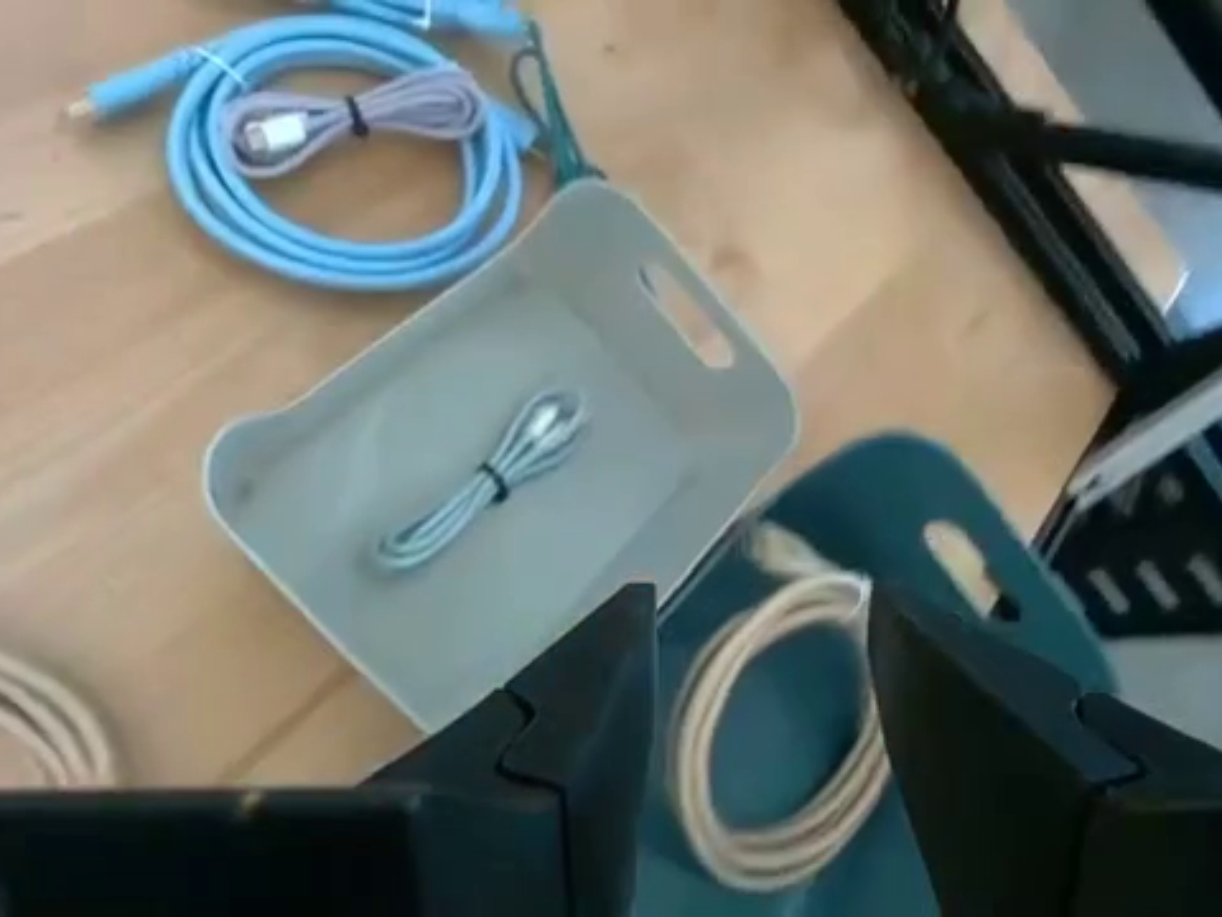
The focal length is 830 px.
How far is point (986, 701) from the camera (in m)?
0.07
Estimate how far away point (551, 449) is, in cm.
36.6
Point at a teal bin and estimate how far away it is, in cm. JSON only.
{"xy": [889, 487], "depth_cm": 34.5}
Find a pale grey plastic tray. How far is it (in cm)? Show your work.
Position in the image: (329, 469)
Opposite edges: (304, 610), (732, 311)
Apparent span = sqrt((732 - 304)^2 + (610 - 311)^2) = 522 px
Real span: about 20.5 cm
Depth = focal length * real span / apparent span = 830 * 20.5 / 522 = 32.6 cm
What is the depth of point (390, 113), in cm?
35.8
